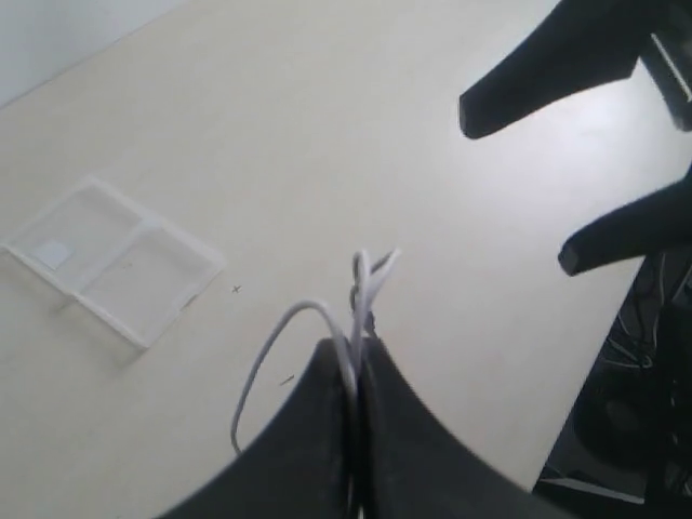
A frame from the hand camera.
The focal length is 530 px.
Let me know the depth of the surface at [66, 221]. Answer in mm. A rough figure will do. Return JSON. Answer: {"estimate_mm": 552}
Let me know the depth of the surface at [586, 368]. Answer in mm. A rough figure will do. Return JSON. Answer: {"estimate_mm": 507}
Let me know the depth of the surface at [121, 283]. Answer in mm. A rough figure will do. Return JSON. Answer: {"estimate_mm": 516}
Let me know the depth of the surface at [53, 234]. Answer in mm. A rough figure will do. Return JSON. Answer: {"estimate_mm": 542}
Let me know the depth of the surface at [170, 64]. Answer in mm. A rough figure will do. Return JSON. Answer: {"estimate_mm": 701}
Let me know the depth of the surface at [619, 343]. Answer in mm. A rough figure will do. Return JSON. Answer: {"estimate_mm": 1337}
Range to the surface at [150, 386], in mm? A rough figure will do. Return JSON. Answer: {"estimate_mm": 465}
